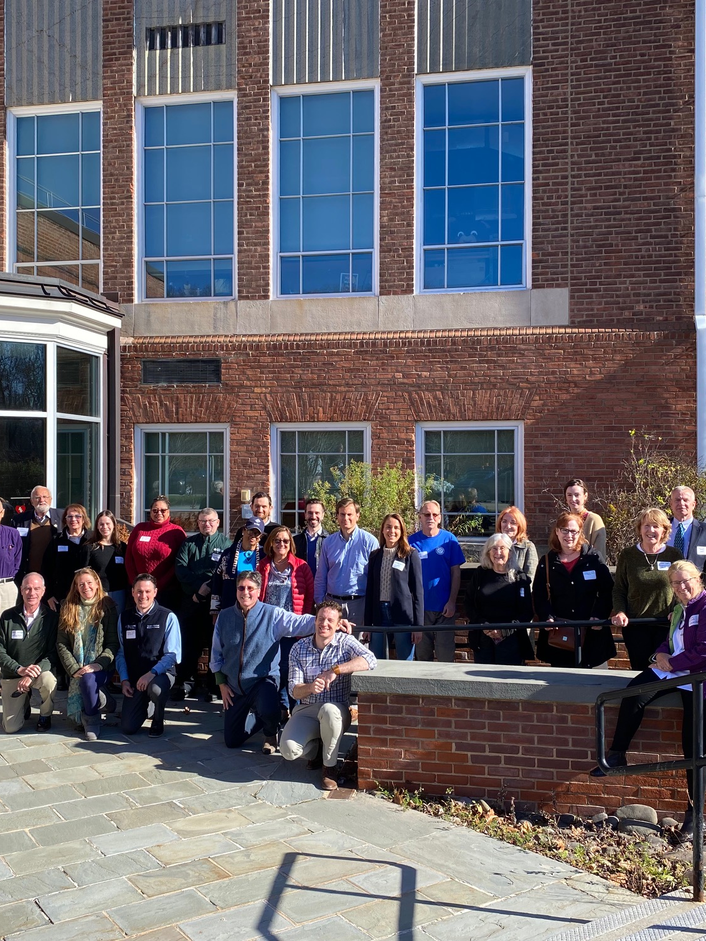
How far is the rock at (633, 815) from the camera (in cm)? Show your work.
Endpoints: (615, 811), (657, 815)
Actual size ~ 24.9 cm
Apparent size = sqrt((657 - 615)**2 + (815 - 811)**2) = 42 px
Focal length ~ 930 px
Depth = focal length * actual size / apparent size = 930 * 24.9 / 42 = 551.4 cm
